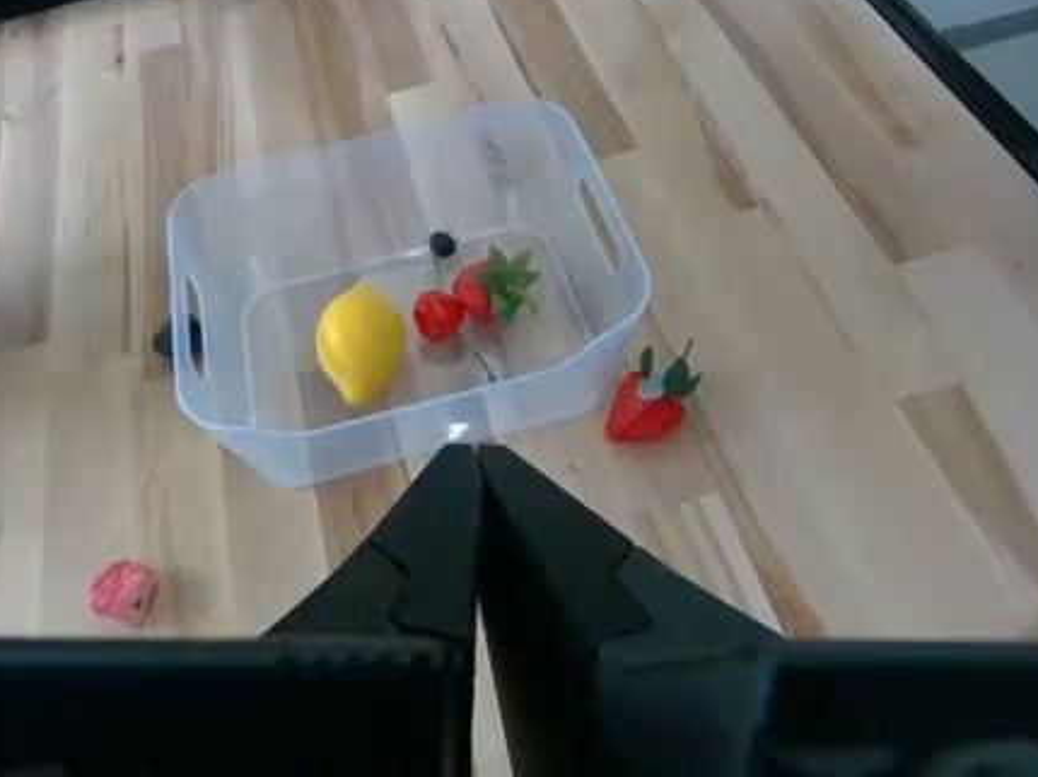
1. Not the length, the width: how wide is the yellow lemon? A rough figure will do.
4cm.
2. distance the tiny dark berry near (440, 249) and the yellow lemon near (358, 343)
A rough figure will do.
8cm.
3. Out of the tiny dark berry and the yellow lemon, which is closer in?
The yellow lemon.
